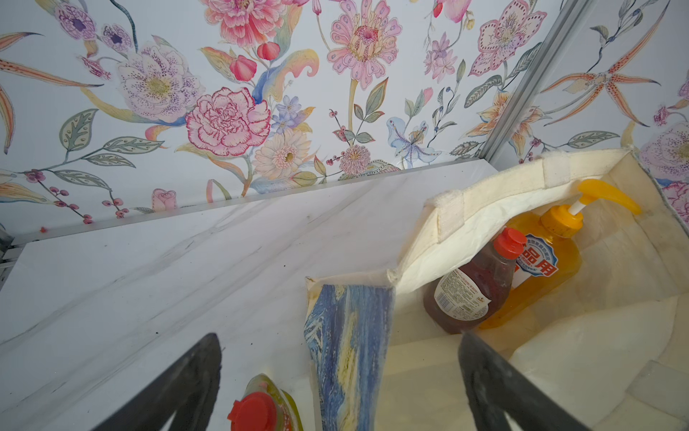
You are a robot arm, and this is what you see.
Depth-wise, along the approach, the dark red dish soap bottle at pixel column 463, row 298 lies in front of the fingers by one hundred eighty-six millimetres.
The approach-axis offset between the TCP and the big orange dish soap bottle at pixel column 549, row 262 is one hundred sixty-two millimetres.
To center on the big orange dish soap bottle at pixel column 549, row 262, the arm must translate right.
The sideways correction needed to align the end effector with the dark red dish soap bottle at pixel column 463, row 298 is one hundred seventy millimetres right.
